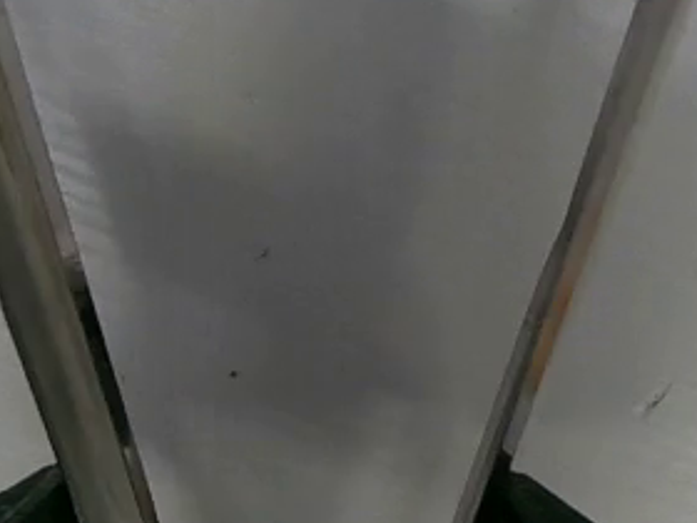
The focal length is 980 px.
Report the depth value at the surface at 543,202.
Approx. 14.8 cm
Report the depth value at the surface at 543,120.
Approx. 14.3 cm
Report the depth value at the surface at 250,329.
Approx. 15.5 cm
